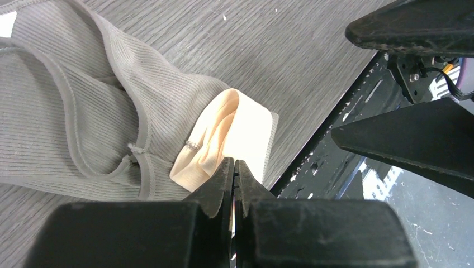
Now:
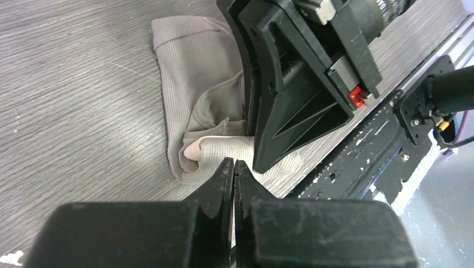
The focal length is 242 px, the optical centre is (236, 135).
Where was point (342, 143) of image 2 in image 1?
[324, 124]
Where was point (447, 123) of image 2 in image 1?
[451, 65]
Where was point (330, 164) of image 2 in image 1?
[311, 153]
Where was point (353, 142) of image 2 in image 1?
[339, 119]
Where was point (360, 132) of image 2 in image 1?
[348, 104]
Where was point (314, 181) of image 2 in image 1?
[292, 179]
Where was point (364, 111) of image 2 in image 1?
[353, 75]
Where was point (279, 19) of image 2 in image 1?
moved
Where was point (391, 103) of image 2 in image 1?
[386, 56]
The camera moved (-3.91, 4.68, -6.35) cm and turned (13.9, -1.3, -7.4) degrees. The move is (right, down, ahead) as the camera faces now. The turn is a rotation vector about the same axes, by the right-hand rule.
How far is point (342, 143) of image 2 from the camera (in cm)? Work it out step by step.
Same point in image 1: (324, 124)
Lens distortion: small
Corrected for the turn = (324, 124) rotated by (-13.9, 1.3, 7.4) degrees = (329, 196)
Shift in y = 196 - 143 = 53 px
Pixels from centre = 196 - 135 = 61 px
Depth = (focal length · move down - pixels from centre · move ahead) / shift = (242 · 4.68 - 61 · (-6.35)) / 53 = (1132.56 - (-387.35)) / 53 = 1519.91 / 53 = 28.7 cm
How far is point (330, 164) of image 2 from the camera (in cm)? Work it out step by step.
Same point in image 1: (311, 153)
Lens distortion: small
Corrected for the turn = (311, 153) rotated by (-13.9, 1.3, 7.4) degrees = (314, 225)
Shift in y = 225 - 164 = 61 px
Pixels from centre = 225 - 135 = 90 px
Depth = (focal length · move down - pixels from centre · move ahead) / shift = (242 · 4.68 - 90 · (-6.35)) / 61 = (1132.56 - (-571.5)) / 61 = 1704.06 / 61 = 27.9 cm
